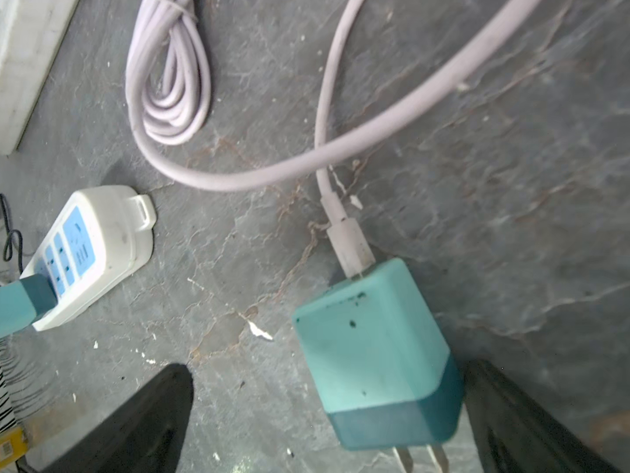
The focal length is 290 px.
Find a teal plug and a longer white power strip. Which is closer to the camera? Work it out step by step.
Teal plug: at (387, 380), depth: about 8.4 cm
Longer white power strip: at (96, 247), depth: about 16.8 cm
Compare the depths: 8.4 < 16.8
Closer: teal plug
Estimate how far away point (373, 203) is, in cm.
10.7
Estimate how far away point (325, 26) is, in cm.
10.7
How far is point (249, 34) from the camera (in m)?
0.126
